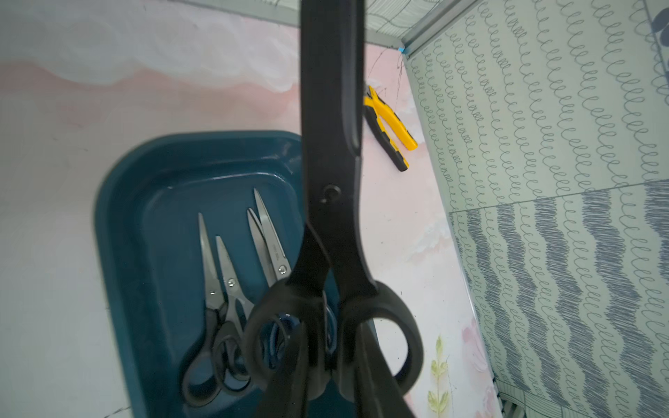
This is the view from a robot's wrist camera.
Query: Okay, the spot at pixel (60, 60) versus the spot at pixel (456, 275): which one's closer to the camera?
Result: The spot at pixel (60, 60) is nearer.
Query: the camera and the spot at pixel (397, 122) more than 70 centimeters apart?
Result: No.
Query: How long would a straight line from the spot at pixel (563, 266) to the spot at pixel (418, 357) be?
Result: Around 43.6 centimeters, point to point.
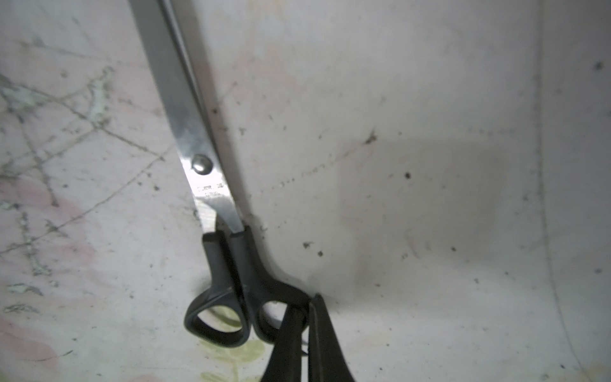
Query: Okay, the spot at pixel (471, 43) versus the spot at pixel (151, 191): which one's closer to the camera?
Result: The spot at pixel (471, 43) is nearer.
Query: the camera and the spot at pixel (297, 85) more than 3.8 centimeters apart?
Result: Yes.
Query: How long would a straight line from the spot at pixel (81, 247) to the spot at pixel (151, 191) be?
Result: Around 4.8 centimeters, point to point.
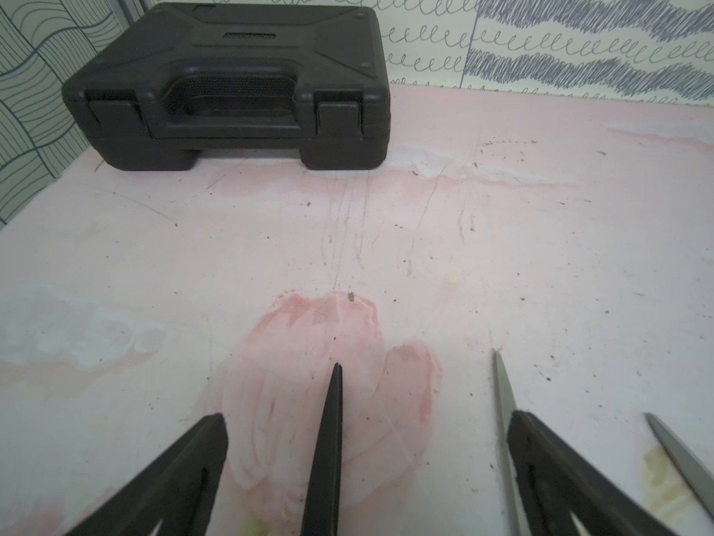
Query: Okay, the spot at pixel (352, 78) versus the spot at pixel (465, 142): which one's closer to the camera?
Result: The spot at pixel (352, 78) is nearer.
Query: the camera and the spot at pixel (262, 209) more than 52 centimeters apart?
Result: No.
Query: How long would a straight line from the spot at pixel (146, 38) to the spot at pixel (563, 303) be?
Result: Around 37.3 centimeters, point to point.
